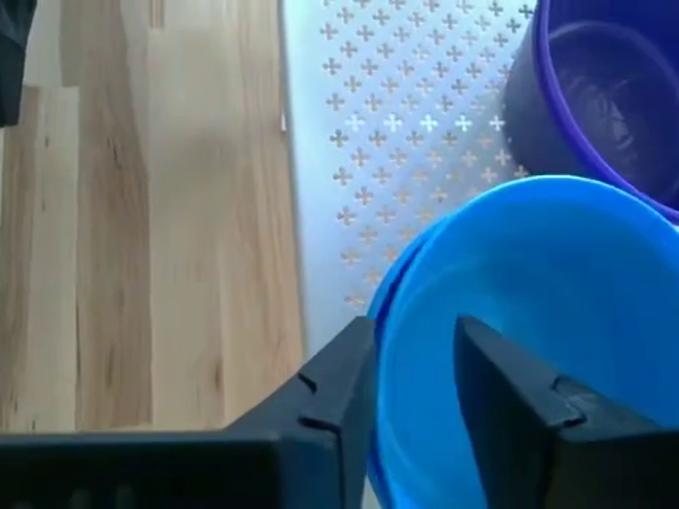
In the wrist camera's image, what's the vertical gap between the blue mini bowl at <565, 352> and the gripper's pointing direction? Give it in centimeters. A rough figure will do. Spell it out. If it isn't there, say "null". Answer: four centimetres down
